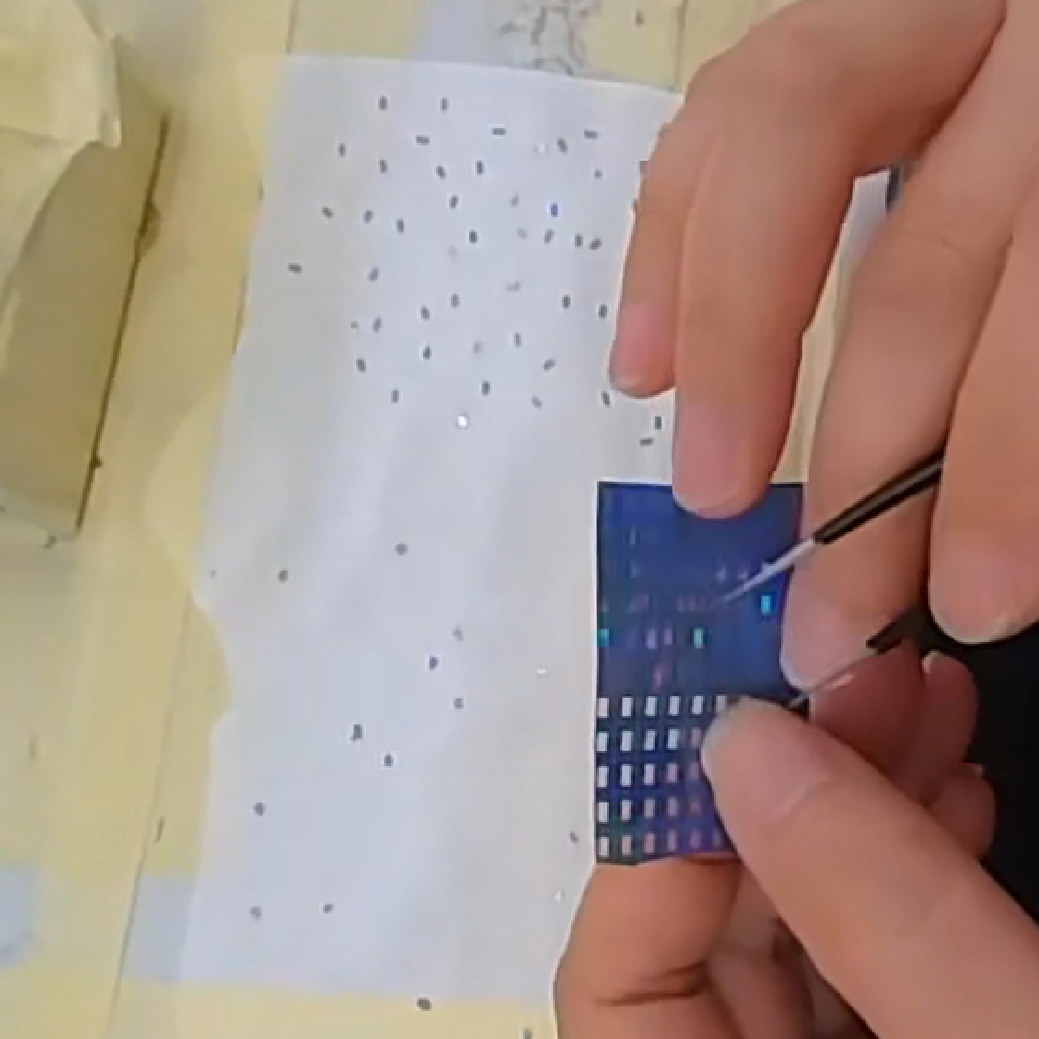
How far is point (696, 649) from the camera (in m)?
0.155
